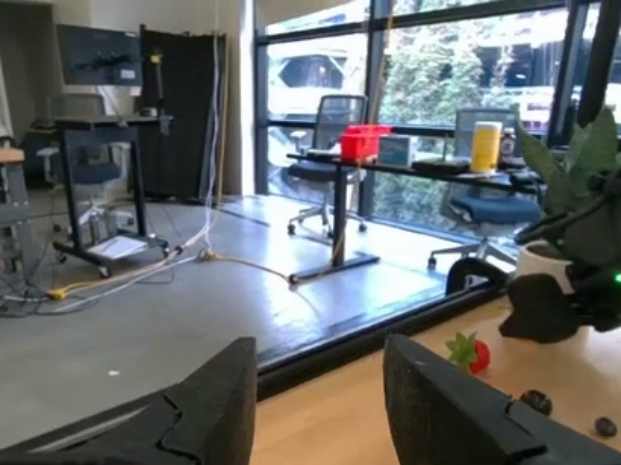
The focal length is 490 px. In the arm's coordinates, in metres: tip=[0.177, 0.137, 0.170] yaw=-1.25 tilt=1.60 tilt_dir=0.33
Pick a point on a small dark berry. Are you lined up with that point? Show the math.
Small dark berry: pixel (605, 426)
Going straight down, the gripper lands: below the image
Offset right in the image: about 0.252 m
Offset up in the image: about 0.231 m
Image right, in the arm's axes = (cos(yaw), sin(yaw)) = (cos(-1.25), sin(-1.25)) = (0.315, -0.949)
Image up, in the arm's axes = (-sin(yaw), cos(yaw)) = (0.949, 0.315)
Move = offset right * image right + offset up * image up = 0.252 * (0.315, -0.949) + 0.231 * (0.949, 0.315) = (0.299, -0.166) m
Goal = tip + move = (0.177, 0.137) + (0.299, -0.166) = (0.476, -0.029) m
Distance to move = sqrt(0.299^2 + (-0.166)^2) = 0.342 m
Lined up (within 0.02 m)? 0.342 >= 0.02, so no
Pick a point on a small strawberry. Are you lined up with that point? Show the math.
Small strawberry: pixel (471, 350)
Going straight down, the gripper lands: below the image
Offset right in the image: about 0.175 m
Offset up in the image: about 0.322 m
Image right, in the arm's axes = (cos(yaw), sin(yaw)) = (cos(-1.25), sin(-1.25)) = (0.315, -0.949)
Image up, in the arm's axes = (-sin(yaw), cos(yaw)) = (0.949, 0.315)
Move = offset right * image right + offset up * image up = 0.175 * (0.315, -0.949) + 0.322 * (0.949, 0.315) = (0.361, -0.065) m
Goal = tip + move = (0.177, 0.137) + (0.361, -0.065) = (0.538, 0.072) m
Distance to move = sqrt(0.361^2 + (-0.065)^2) = 0.367 m
Lined up (within 0.02 m)? 0.367 >= 0.02, so no
